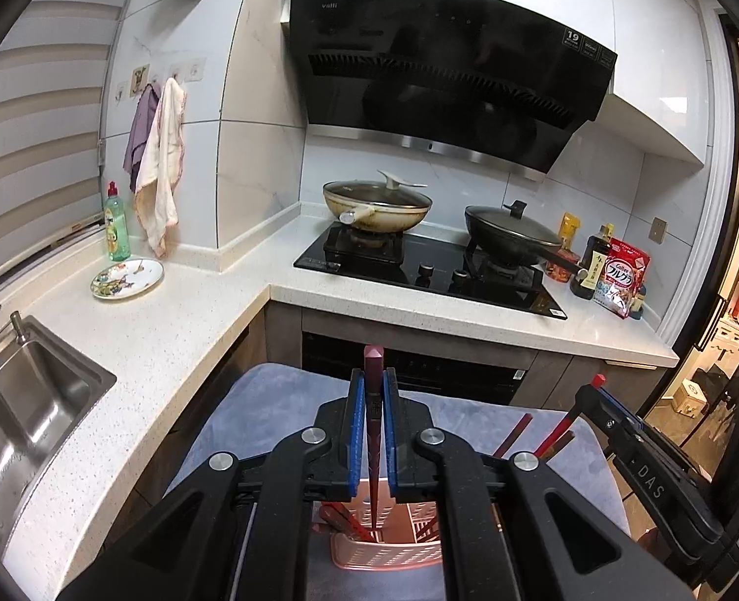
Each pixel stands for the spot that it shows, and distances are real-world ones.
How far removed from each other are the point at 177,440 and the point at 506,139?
1.17 meters

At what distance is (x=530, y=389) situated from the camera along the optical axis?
2.423 ft

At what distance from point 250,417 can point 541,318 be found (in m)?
0.71

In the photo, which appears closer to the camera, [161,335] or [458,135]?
[161,335]

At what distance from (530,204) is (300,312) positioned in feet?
3.17

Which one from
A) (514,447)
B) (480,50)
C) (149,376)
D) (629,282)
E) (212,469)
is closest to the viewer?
(212,469)

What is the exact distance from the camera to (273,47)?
56.6cm

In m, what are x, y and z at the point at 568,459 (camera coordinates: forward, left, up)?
(0.396, -0.351, -0.283)

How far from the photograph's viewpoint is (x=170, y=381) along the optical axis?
1.206 ft

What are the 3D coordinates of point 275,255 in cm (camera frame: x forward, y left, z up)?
(79.8, 25.9, 12.2)

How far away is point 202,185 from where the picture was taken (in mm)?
577

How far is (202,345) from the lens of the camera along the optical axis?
45.0 centimetres

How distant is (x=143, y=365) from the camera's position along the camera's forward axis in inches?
14.75

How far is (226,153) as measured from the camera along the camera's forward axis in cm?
57.6

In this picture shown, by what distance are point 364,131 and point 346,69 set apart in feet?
0.84

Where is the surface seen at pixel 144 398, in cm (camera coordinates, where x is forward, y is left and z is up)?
(32.5, 31.9, -14.0)

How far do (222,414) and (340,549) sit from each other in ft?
0.93

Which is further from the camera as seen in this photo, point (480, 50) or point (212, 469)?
point (480, 50)

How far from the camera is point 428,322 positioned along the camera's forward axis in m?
0.66

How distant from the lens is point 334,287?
691 millimetres

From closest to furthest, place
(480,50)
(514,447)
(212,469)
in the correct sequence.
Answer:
(212,469)
(514,447)
(480,50)

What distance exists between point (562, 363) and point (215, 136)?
1.01 metres
